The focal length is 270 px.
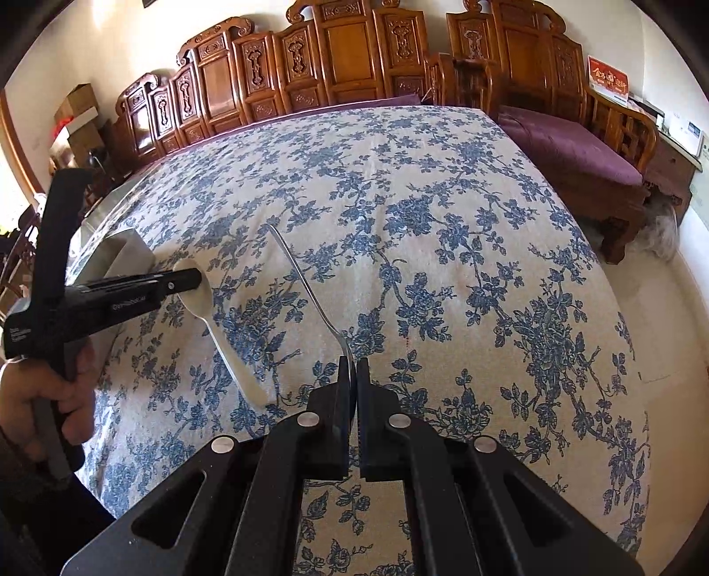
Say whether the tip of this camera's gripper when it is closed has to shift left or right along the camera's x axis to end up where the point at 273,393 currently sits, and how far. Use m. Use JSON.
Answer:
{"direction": "left", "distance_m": 0.055}

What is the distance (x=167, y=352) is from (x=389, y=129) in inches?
18.82

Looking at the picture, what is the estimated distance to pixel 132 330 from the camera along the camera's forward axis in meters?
0.23

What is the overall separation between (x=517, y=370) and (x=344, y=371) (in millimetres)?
121

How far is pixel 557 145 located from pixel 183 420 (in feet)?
3.18

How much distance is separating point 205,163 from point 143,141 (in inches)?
59.12

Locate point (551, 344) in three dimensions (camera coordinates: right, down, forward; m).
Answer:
(0.142, 0.032, 0.155)

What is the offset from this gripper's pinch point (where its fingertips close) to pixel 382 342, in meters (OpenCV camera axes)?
(0.019, -0.007, 0.053)

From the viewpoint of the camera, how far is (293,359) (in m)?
0.18

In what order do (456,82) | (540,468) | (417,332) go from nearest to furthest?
(540,468) < (417,332) < (456,82)

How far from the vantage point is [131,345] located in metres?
0.22

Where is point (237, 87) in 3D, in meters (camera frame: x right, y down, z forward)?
(-0.589, -1.081, 0.991)

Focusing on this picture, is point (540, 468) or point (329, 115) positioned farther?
point (329, 115)

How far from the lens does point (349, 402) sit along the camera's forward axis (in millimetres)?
92

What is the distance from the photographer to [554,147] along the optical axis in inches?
20.73

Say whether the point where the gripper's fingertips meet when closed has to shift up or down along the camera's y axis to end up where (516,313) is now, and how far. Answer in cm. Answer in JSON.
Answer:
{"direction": "up", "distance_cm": 2.6}

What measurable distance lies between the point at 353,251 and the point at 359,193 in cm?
9.8

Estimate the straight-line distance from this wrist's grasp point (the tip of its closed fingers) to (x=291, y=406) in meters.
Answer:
0.06

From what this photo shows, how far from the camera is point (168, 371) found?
0.631 ft

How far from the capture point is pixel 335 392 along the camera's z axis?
96 mm

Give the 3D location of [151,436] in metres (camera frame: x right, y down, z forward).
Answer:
(-0.165, 0.112, 0.157)

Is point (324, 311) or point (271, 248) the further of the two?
point (271, 248)

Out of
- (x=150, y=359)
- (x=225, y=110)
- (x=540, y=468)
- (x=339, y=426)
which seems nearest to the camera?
(x=339, y=426)

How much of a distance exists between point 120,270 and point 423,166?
0.40 meters

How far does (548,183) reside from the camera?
0.889 feet

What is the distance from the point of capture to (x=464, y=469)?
6.3 centimetres
